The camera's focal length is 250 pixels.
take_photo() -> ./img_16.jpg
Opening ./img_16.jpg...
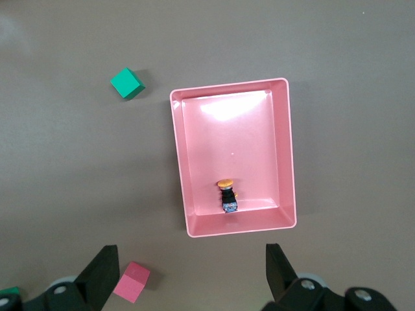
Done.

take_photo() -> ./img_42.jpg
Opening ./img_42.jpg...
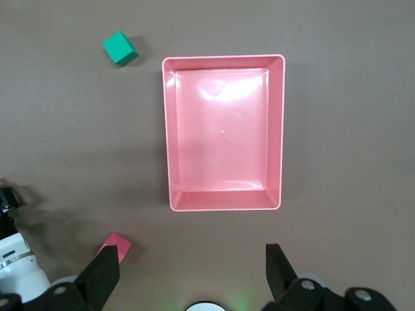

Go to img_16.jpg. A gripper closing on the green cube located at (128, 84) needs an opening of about 2 inches.
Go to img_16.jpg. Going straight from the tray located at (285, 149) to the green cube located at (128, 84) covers 15 inches.
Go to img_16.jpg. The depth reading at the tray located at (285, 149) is 22 inches.
